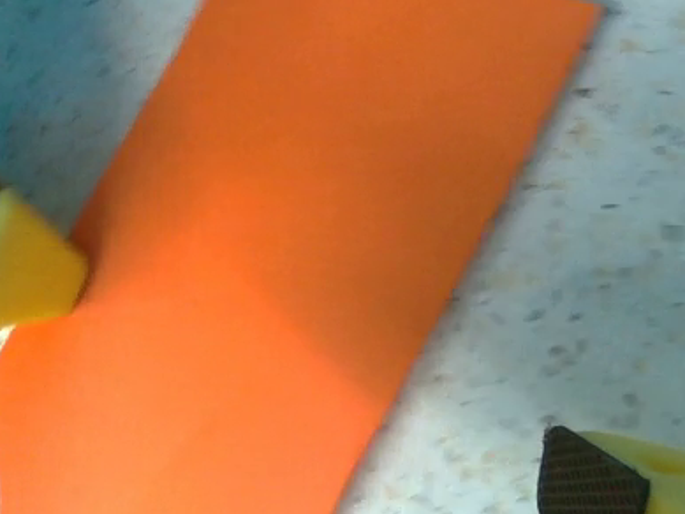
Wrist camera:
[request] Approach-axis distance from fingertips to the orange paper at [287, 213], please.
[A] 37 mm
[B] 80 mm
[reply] [B]
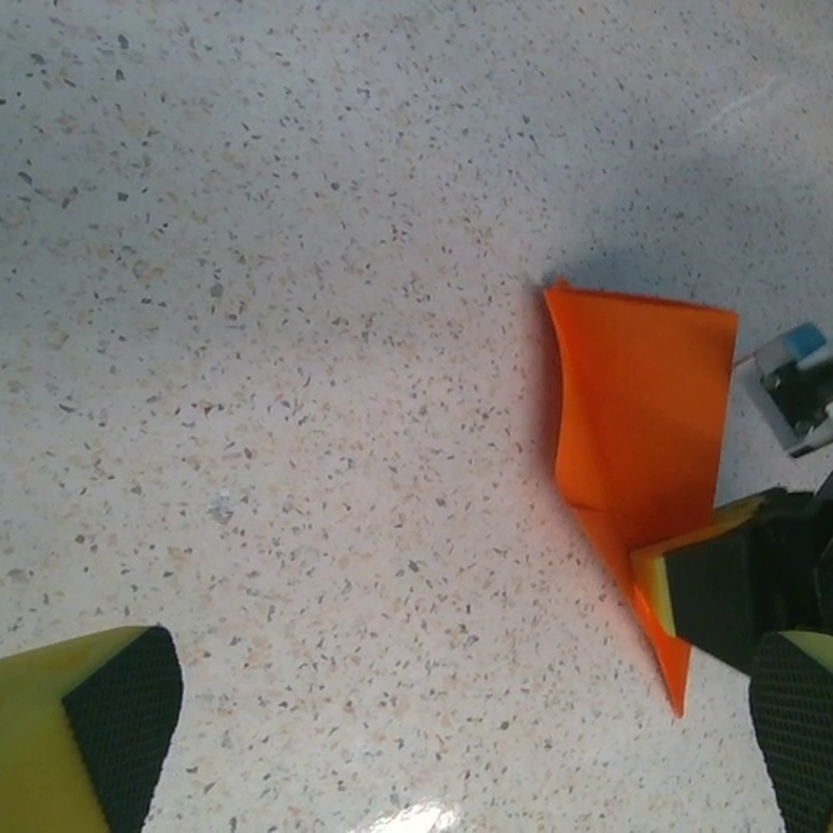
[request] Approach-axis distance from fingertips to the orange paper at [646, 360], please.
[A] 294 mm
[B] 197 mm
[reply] [B]
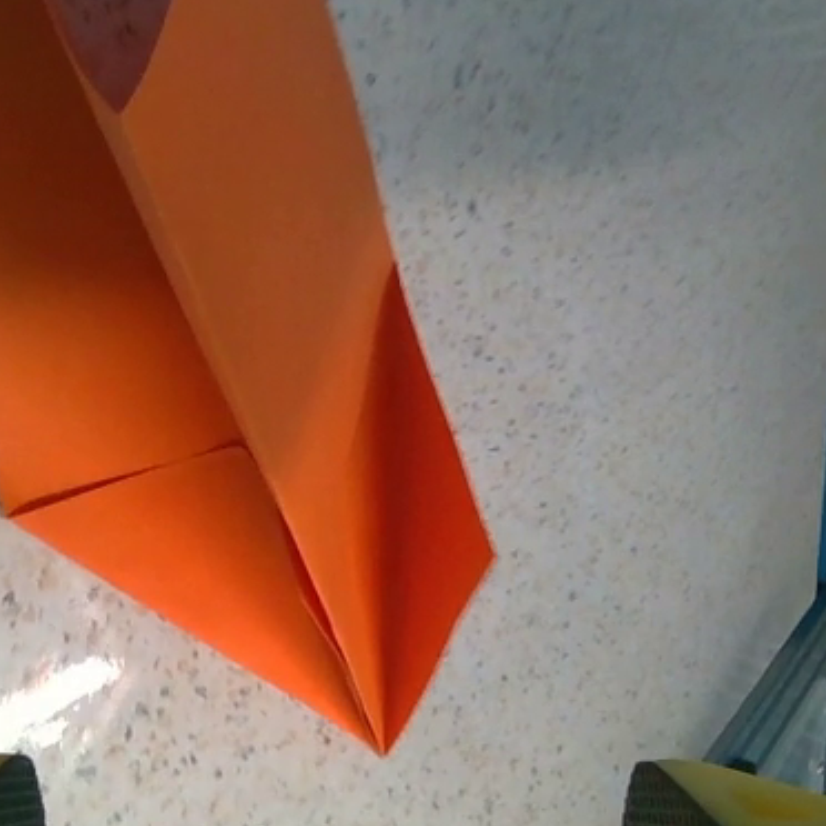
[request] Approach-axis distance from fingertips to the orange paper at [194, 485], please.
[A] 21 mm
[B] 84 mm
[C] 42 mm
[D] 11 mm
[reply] [B]
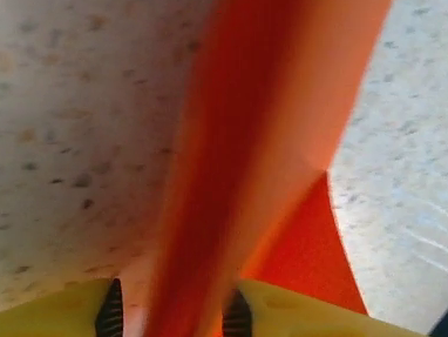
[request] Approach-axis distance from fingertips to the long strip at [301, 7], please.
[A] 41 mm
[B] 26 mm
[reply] [B]
